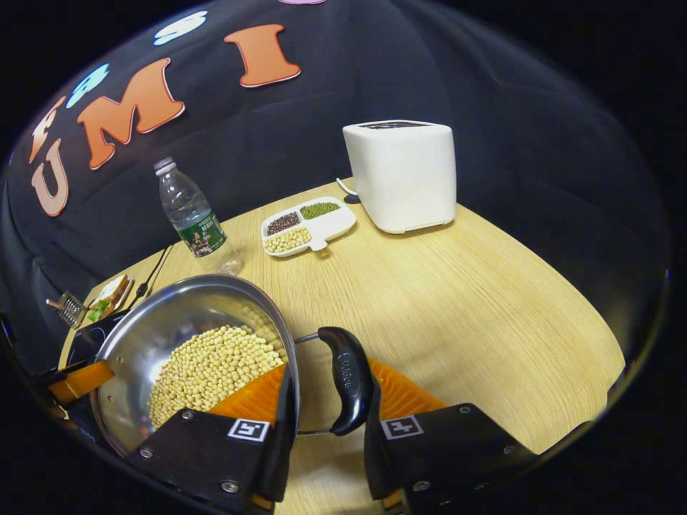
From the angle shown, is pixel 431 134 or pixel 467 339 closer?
pixel 467 339

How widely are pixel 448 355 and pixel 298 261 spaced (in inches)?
9.29

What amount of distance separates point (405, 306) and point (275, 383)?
15.0 cm

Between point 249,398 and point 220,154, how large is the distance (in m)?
0.648

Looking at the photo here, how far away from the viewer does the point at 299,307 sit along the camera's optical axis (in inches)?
9.72

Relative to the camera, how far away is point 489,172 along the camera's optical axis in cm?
56.8

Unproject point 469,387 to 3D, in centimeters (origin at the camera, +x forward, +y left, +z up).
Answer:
(13.0, -10.1, -11.1)

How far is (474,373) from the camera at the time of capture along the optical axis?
13.9cm

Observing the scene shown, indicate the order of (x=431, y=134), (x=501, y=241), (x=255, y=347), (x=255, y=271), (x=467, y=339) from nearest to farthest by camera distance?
(x=467, y=339), (x=255, y=347), (x=431, y=134), (x=501, y=241), (x=255, y=271)

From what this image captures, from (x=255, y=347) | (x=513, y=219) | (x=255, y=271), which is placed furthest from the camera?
(x=513, y=219)

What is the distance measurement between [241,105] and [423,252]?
0.606m

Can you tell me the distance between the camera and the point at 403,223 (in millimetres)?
293

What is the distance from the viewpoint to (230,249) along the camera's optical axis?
1.071ft

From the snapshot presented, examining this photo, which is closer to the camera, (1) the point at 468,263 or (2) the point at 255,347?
(2) the point at 255,347

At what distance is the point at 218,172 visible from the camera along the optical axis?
0.534m

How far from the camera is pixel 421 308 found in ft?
0.684

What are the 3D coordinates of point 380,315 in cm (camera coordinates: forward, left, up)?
(21.4, -3.6, -6.3)

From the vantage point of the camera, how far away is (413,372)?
15.7 cm

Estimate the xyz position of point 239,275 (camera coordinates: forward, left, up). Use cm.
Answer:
(32.9, 16.0, -3.2)

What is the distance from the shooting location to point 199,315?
0.214m

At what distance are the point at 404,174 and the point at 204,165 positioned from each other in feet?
1.800

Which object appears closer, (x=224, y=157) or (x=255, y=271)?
(x=255, y=271)

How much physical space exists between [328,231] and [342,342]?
244 millimetres
